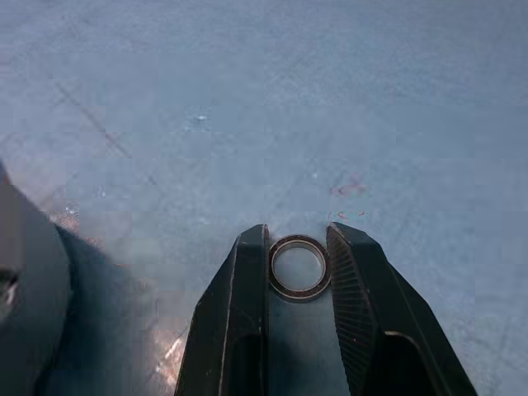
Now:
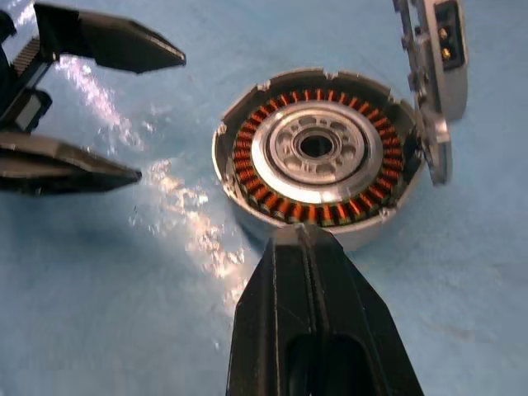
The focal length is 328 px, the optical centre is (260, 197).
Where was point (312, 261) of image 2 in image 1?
on the gripper
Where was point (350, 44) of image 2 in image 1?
[53, 82]
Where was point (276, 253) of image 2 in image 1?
on the gripper
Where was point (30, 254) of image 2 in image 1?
out of view
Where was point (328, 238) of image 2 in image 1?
on the gripper
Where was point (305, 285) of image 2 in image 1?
on the gripper
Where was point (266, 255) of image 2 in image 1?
on the gripper
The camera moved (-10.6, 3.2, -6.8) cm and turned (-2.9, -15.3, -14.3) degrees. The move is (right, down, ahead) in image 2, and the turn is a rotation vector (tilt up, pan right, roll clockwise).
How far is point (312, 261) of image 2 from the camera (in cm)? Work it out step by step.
Match in image 1: it moves with the camera, so can't triangulate
Depth by eye ≈ 7.3 cm
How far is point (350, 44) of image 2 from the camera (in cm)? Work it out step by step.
Match in image 1: (53, 82)
Lens distortion: small
With the camera's turn undone = (53, 82) rotated by (2.9, 15.3, 14.3) degrees = (188, 43)
Shift in x = 188 - 350 = -162 px
Pixels from centre = 188 - 260 = -72 px
Depth = (focal length × move right - pixels from centre × move ahead) / shift = (328 × (-10.6) - (-72) × (-6.8)) / (-162) = (-3476.8 - 489.6) / (-162) = -3966.4 / (-162) = 24.5 cm
